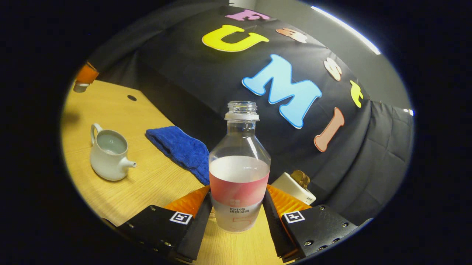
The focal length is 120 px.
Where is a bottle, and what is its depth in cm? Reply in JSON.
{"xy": [240, 157], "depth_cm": 8.8}
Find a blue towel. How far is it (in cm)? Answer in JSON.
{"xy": [182, 148], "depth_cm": 32.8}
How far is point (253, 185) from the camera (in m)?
0.085
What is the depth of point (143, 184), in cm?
15.1
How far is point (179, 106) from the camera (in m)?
0.500
